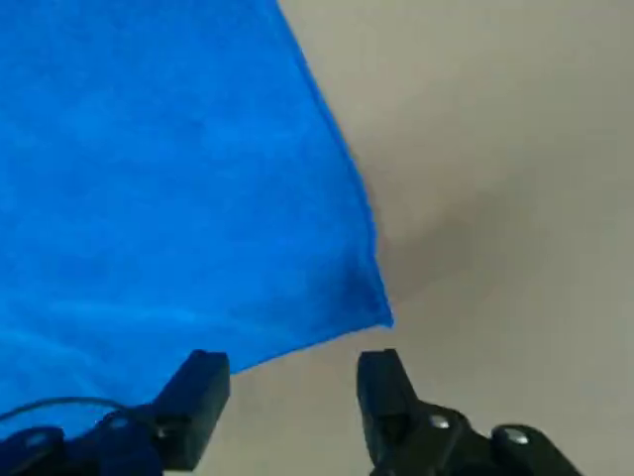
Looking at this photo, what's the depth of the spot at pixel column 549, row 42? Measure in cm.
Roughly 20.1 centimeters.

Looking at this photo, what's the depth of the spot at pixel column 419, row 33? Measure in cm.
Roughly 20.0 centimeters.

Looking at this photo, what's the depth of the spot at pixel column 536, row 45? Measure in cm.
Roughly 20.1 centimeters.

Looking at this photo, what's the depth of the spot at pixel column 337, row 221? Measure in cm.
Roughly 22.9 centimeters.

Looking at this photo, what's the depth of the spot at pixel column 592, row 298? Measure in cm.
Roughly 24.7 centimeters.

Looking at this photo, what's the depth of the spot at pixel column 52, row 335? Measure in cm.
Roughly 25.2 centimeters.

